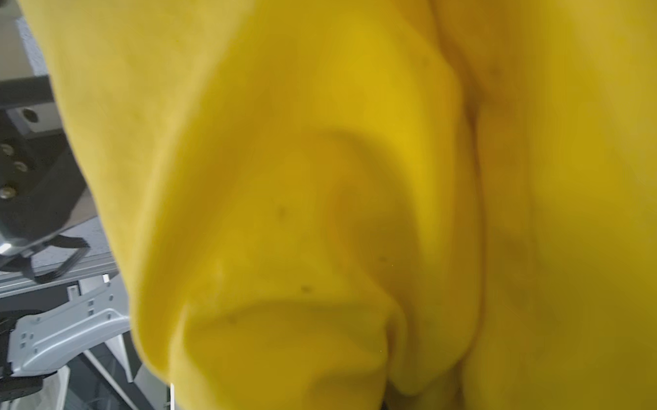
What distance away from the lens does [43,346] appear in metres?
0.376

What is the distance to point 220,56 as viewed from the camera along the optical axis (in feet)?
0.166

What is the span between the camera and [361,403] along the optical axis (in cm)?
6.8

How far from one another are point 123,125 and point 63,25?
19 millimetres

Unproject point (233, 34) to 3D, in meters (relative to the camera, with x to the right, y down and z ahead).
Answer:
(-0.015, -0.025, 0.050)

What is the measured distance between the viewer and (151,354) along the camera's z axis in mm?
70

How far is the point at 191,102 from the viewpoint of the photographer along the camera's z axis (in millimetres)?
53

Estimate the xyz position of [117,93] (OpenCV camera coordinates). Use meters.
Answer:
(-0.037, -0.018, 0.057)

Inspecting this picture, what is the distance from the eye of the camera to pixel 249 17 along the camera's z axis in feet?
0.161

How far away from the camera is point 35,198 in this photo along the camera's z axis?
5.29 inches

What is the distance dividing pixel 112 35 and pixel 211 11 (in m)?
0.018

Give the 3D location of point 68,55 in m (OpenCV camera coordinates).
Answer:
(-0.046, -0.025, 0.057)

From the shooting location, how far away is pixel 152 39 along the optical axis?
0.053 meters

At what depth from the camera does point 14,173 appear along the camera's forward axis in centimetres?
13.2
